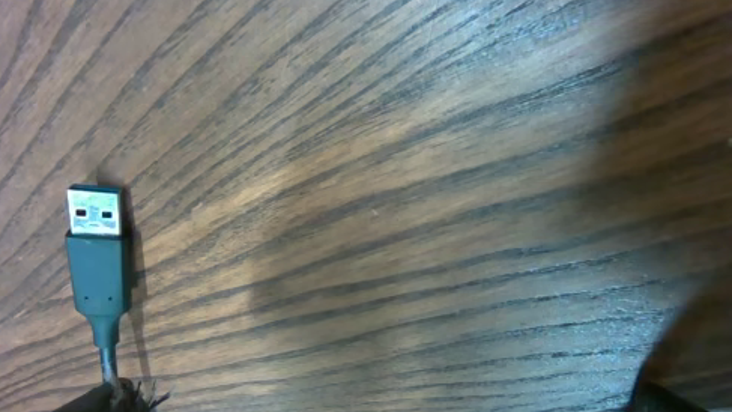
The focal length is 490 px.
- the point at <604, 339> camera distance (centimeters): 9
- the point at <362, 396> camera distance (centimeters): 13
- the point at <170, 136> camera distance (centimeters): 12
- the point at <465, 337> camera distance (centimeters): 11
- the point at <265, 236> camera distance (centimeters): 12
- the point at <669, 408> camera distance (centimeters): 8
